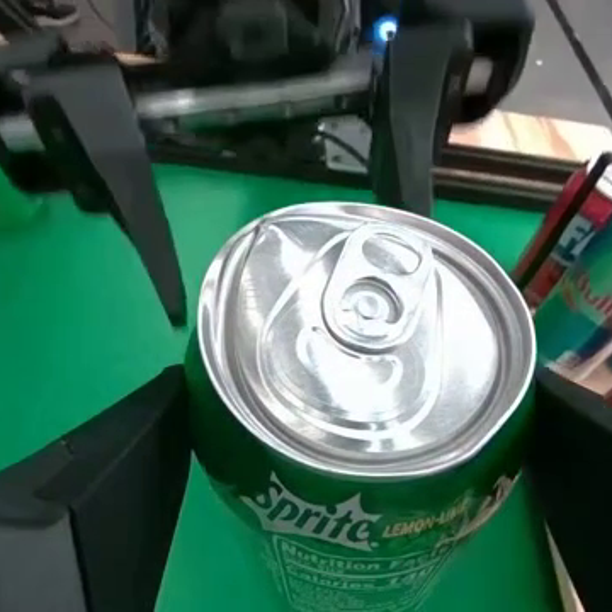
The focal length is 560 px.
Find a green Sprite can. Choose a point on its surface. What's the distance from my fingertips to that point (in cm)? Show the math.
Where the fingertips would meet: pixel (367, 395), depth ≈ 10.9 cm
Green Sprite can: pixel (361, 356), depth ≈ 8.6 cm
Ahead = object depth - fingertip depth = 8.6 - 10.9 = -2.3 cm
Right of the fingertips ≈ -0.3 cm
Down from the fingertips ≈ -1.0 cm
Total distance = √(ahead² + right² + down²) = √((-2.3)² + (-0.3)² + (-1.0)²) = 2.5 cm
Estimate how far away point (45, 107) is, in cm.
15.5
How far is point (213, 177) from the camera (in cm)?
50.7
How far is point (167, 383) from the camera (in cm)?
9.6
